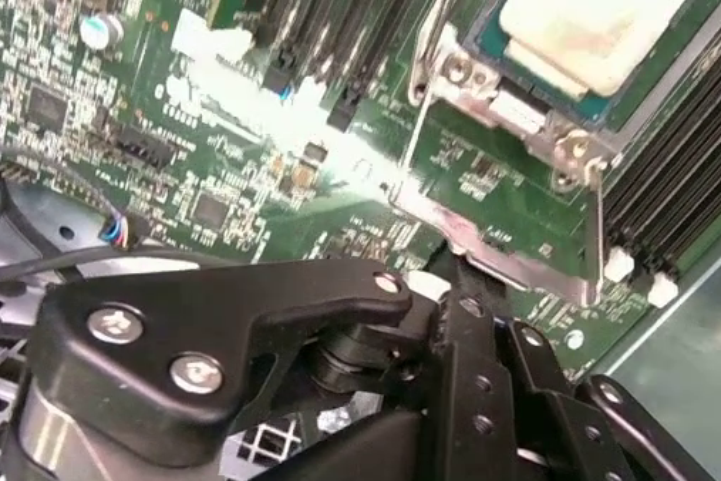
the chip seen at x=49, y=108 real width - 1.2 centimetres.
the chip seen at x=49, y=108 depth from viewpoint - 18.0 centimetres.
